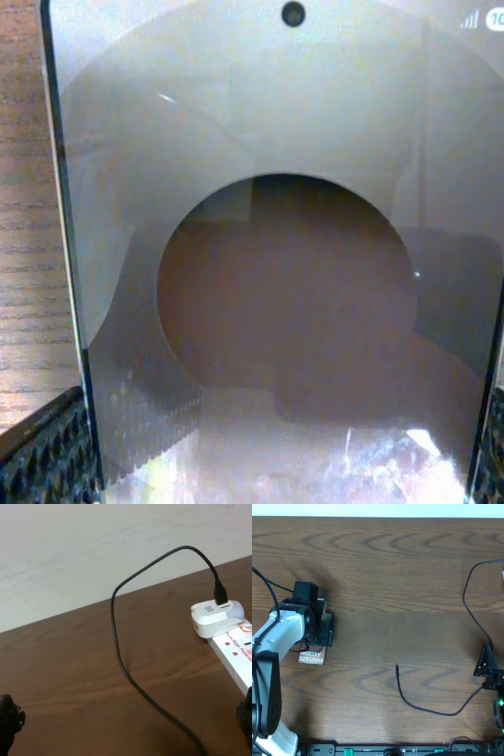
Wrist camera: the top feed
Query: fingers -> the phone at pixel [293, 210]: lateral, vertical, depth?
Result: Expressed in the hand's own frame, the displacement to the phone at pixel [293, 210] is 0.0 centimeters to the right, 4.5 centimeters up and 0.1 centimeters forward.
